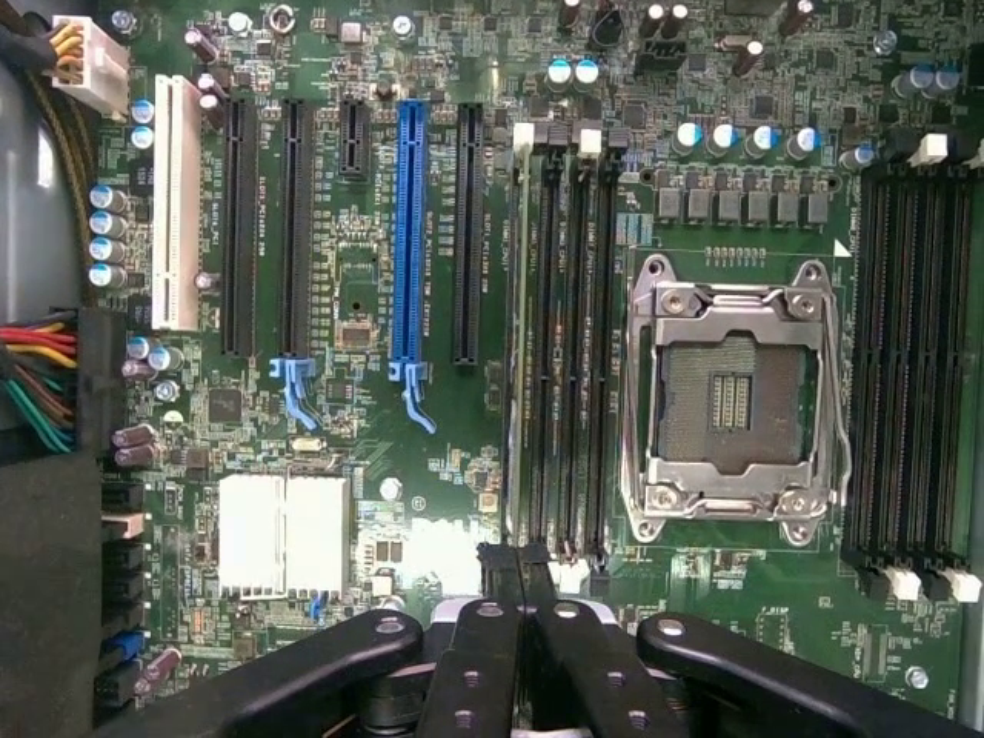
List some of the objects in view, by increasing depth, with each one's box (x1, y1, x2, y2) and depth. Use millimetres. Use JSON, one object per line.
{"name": "multicolored wire bundle", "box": [0, 311, 77, 454], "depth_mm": 186}
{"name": "white PCI slot", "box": [152, 75, 201, 331], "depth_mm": 204}
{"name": "cylindrical capacitor", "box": [184, 28, 220, 65], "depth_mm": 205}
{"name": "cylindrical capacitor", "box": [732, 40, 764, 77], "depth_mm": 206}
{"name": "blue PCIe slot", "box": [389, 100, 437, 434], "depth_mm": 207}
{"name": "cylindrical capacitor", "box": [544, 58, 573, 94], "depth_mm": 208}
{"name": "cylindrical capacitor", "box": [672, 121, 701, 157], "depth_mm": 208}
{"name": "cylindrical capacitor", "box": [706, 123, 738, 158], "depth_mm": 208}
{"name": "cylindrical capacitor", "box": [786, 126, 818, 160], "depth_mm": 208}
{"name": "cylindrical capacitor", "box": [892, 65, 935, 98], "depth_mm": 208}
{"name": "black PCIe slot", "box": [280, 100, 314, 357], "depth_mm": 208}
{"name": "cylindrical capacitor", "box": [89, 211, 128, 238], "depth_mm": 210}
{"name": "cylindrical capacitor", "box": [88, 235, 125, 264], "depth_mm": 211}
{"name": "cylindrical capacitor", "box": [88, 263, 128, 289], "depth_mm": 211}
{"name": "cylindrical capacitor", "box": [148, 346, 183, 372], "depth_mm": 212}
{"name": "black PCIe slot", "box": [452, 103, 484, 366], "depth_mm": 214}
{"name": "black PCIe slot", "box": [221, 100, 258, 357], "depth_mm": 217}
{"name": "cylindrical capacitor", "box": [111, 423, 157, 449], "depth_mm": 218}

